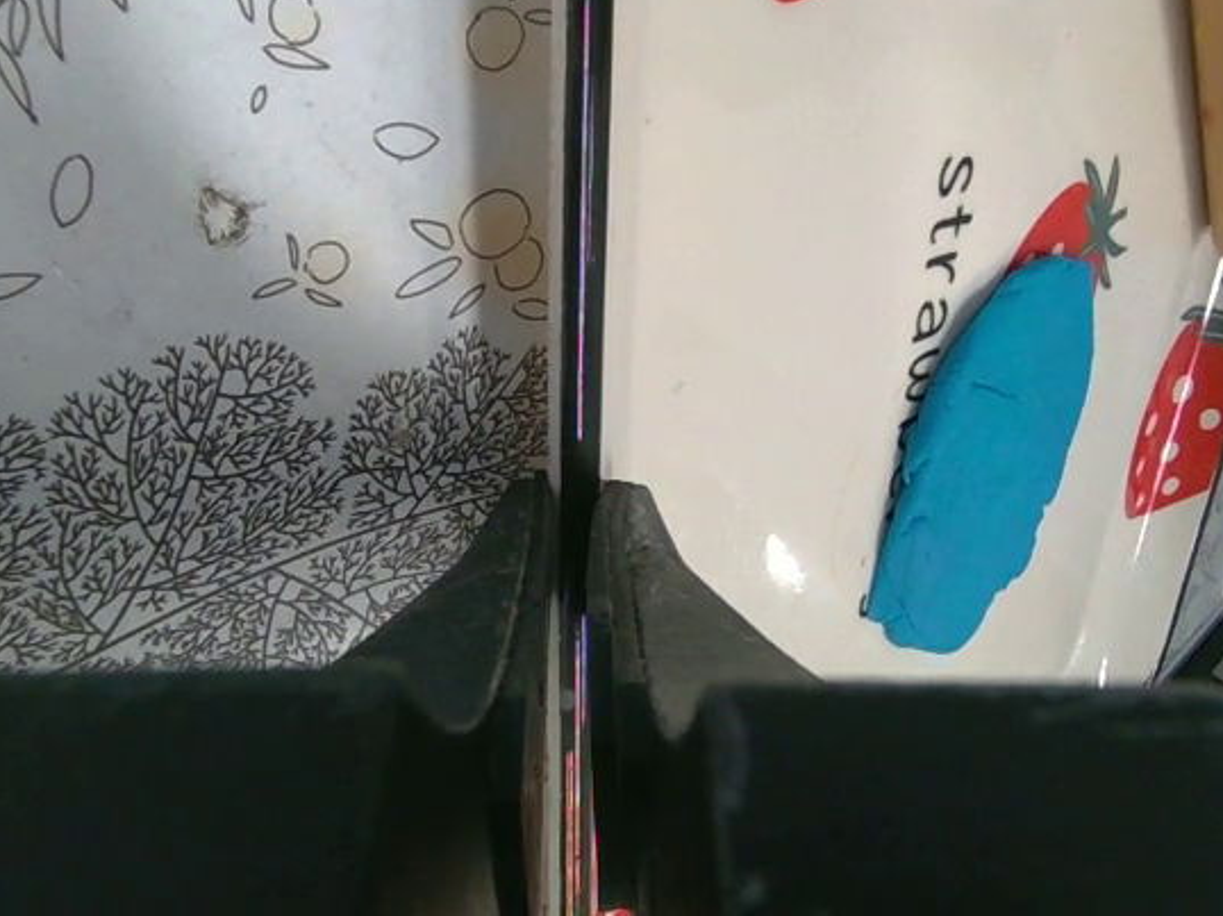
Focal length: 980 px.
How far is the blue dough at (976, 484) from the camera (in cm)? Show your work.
True size ~ 10.2 cm
Endpoints: (922, 648), (1052, 257)
Size in pixels = sqrt((1052 - 922)**2 + (648 - 257)**2) = 412 px
Depth = focal length * true size / size in pixels = 980 * 10.2 / 412 = 24.3 cm
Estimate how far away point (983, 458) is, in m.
0.234
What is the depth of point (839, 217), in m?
0.174
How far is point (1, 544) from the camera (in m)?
0.108
